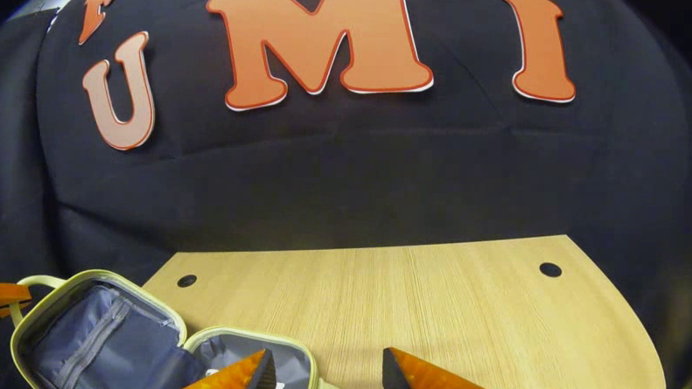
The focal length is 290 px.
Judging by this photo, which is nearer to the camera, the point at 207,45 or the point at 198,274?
the point at 207,45

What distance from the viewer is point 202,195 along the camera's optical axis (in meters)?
0.564

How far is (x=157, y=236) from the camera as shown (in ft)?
2.071

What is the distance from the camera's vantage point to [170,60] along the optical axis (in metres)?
0.420

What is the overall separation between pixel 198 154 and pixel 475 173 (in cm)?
54.9

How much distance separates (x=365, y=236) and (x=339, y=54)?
0.420 m

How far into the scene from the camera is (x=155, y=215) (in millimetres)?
596

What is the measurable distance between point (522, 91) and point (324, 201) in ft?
1.526

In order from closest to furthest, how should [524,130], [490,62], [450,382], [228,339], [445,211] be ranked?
[450,382] → [228,339] → [490,62] → [524,130] → [445,211]

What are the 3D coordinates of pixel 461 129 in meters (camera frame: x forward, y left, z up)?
(0.462, -0.205, 0.136)

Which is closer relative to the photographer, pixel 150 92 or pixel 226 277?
pixel 150 92

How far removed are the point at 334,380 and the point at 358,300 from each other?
7.30 inches

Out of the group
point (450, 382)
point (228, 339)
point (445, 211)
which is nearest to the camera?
point (450, 382)

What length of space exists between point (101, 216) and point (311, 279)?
0.670 m

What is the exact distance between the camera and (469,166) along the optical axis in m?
0.499

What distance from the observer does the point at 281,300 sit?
1.602 ft

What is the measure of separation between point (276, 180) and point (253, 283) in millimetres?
251

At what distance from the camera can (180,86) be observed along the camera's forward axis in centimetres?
44.6

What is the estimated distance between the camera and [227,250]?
2.136ft

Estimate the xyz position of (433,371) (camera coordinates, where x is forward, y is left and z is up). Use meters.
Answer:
(0.102, -0.043, -0.091)

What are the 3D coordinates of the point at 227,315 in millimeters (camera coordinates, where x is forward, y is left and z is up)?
(450, 223, -253)

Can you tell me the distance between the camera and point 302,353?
301 millimetres
